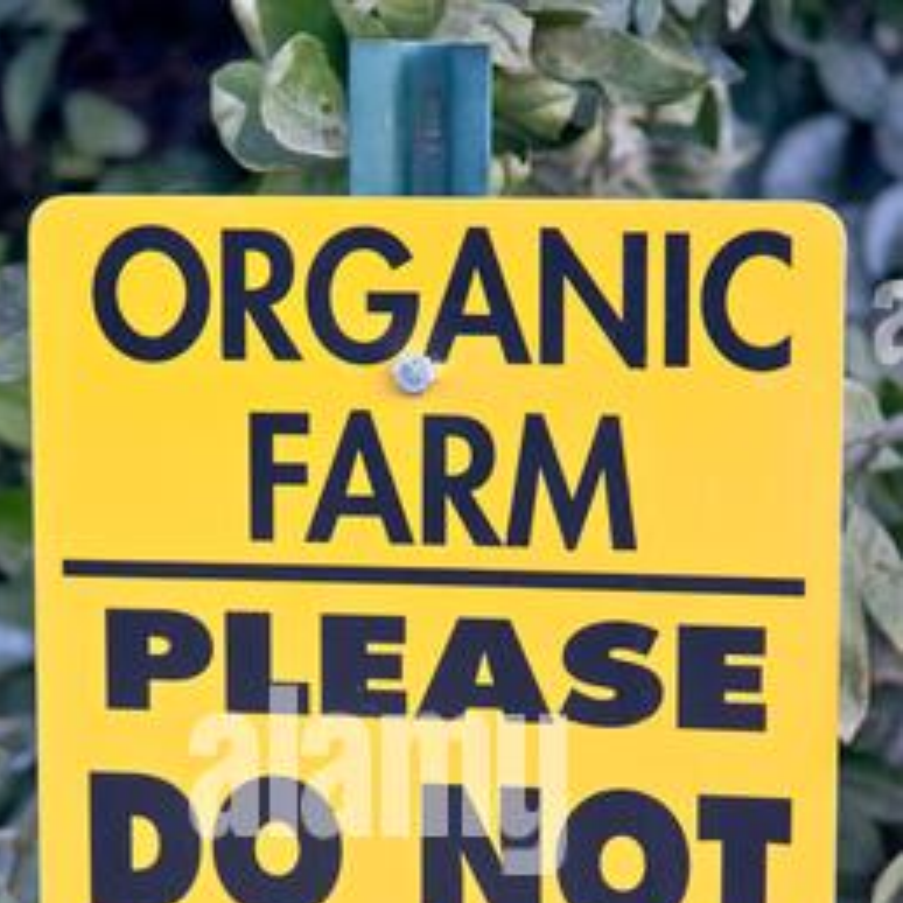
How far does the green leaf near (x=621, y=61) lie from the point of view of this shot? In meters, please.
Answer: Approximately 1.854 m.
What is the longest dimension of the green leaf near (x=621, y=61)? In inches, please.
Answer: Approximately 2.7 in.
